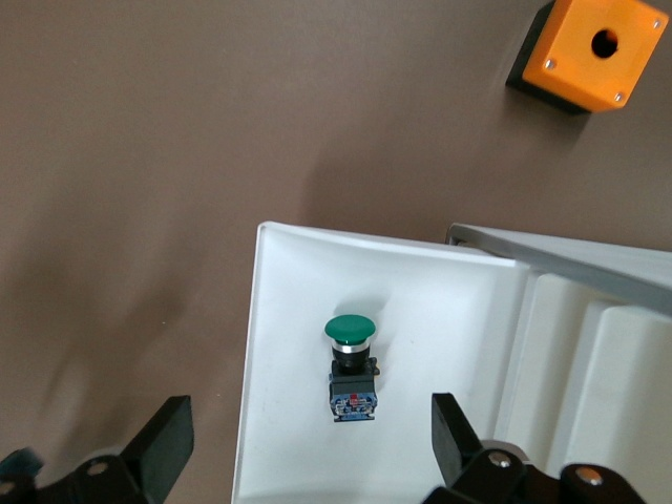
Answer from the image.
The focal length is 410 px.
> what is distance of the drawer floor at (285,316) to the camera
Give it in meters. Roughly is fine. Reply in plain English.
The depth is 0.32 meters.
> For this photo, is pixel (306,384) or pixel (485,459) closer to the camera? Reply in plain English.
That would be pixel (485,459).
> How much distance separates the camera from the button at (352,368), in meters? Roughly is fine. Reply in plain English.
Its depth is about 0.31 meters.
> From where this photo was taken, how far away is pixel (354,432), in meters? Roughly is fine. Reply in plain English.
Roughly 0.34 meters.
